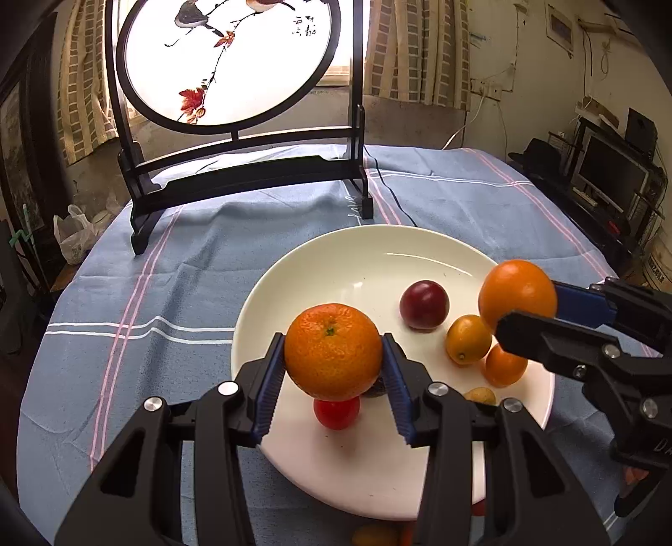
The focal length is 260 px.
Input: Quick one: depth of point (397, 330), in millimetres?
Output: 209
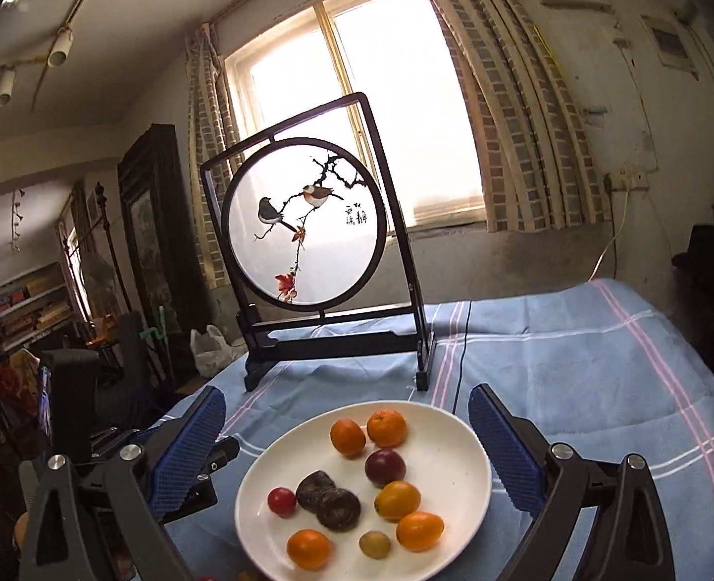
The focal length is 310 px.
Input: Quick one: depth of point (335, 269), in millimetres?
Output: 506
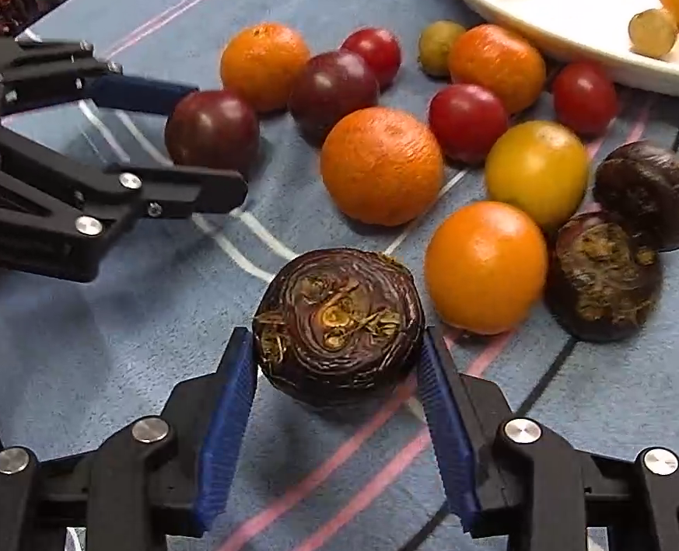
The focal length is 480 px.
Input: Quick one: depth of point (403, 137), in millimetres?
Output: 158
